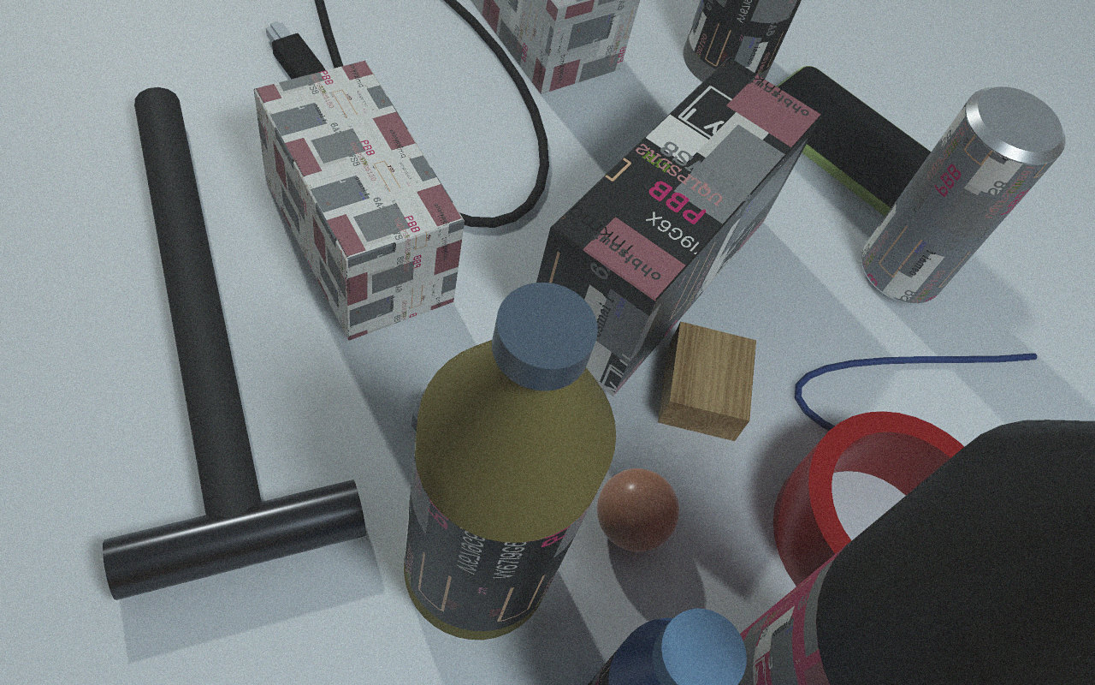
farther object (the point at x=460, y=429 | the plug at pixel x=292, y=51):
The plug at pixel x=292, y=51
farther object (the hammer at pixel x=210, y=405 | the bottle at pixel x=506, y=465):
The hammer
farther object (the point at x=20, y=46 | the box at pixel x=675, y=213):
The point at x=20, y=46
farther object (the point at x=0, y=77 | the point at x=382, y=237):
The point at x=0, y=77
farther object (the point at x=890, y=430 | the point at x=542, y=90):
The point at x=542, y=90
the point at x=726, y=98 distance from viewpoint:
0.526 metres
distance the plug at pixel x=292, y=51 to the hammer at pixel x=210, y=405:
0.257 metres
